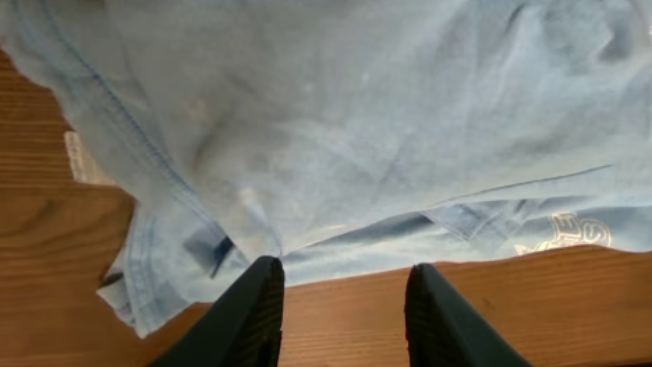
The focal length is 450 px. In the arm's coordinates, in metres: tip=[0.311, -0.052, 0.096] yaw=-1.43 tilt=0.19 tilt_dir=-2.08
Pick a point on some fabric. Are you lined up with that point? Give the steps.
Fabric: pixel (379, 99)
Going straight down, the gripper lands at: (309, 77)
Error right in the image ≈ 0.027 m
Error up in the image ≈ -0.011 m
Image right, in the arm's axes = (cos(yaw), sin(yaw)) = (cos(-1.43), sin(-1.43)) = (0.140, -0.990)
Image up, in the arm's axes = (-sin(yaw), cos(yaw)) = (0.990, 0.140)
Move = error right × image right + error up × image up = 0.027 × (0.140, -0.990) + (-0.011) × (0.990, 0.140) = (-0.007, -0.028) m
Target = tip + move = (0.311, -0.052) + (-0.007, -0.028) = (0.304, -0.080) m
Distance to move = √((-0.007)² + (-0.028)²) = 0.029 m
Lined up (within 0.02 m)? 0.029 ≥ 0.02, so no
